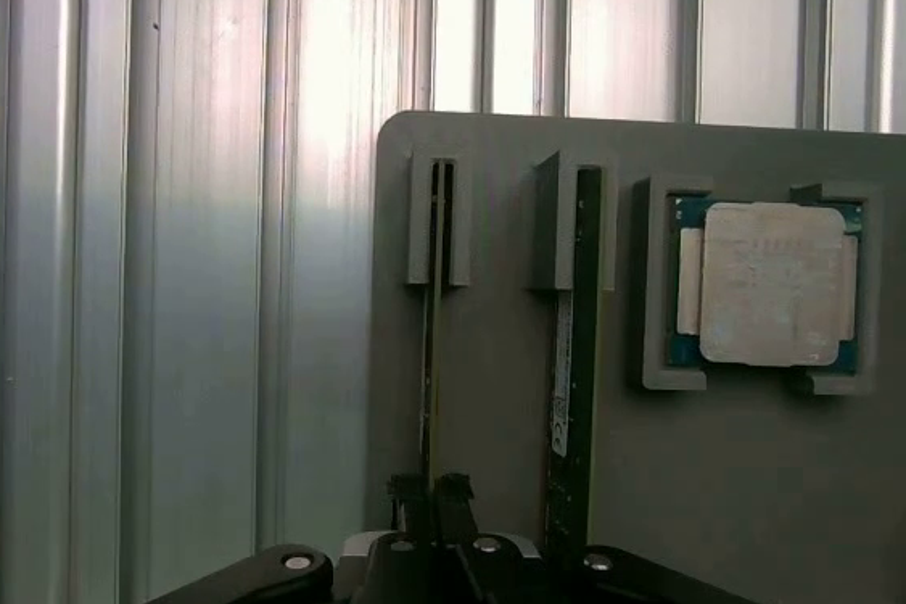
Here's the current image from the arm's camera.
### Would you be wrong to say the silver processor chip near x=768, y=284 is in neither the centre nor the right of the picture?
Yes

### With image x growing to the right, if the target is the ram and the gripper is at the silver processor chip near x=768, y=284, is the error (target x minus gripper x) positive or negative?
Negative

